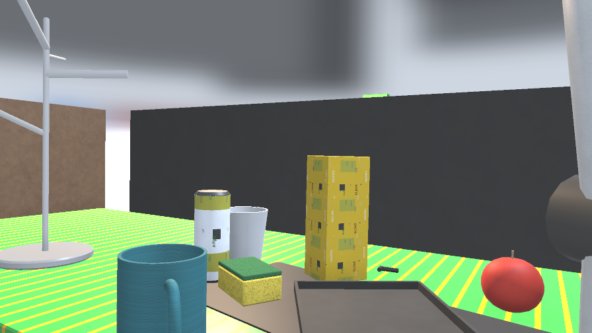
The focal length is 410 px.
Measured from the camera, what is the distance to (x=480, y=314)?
0.51m

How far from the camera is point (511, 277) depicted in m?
0.50

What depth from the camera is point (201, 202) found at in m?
0.60

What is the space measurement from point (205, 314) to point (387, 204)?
69.9cm

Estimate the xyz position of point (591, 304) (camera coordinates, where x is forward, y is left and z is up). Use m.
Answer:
(0.229, -0.164, -0.076)

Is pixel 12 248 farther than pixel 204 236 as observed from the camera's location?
Yes

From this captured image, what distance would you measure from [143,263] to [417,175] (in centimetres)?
75.5

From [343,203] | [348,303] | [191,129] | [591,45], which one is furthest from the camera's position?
[191,129]

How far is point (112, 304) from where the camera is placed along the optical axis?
1.702ft

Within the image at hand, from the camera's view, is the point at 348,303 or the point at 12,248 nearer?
the point at 348,303

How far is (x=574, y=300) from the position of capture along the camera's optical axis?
0.57 meters

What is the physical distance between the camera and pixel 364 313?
1.623 ft

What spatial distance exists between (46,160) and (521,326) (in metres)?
0.77

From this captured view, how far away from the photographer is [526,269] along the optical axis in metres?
0.51

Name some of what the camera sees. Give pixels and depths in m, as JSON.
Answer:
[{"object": "can", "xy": [213, 227], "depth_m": 0.601}, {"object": "cup", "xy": [247, 231], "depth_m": 0.644}, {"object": "sponge", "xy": [250, 281], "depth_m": 0.519}, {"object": "box", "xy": [337, 217], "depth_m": 0.613}]

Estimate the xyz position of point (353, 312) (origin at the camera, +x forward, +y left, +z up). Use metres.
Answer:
(0.498, -0.070, -0.176)

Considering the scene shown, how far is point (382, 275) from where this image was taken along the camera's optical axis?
672 mm

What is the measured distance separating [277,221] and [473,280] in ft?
2.05
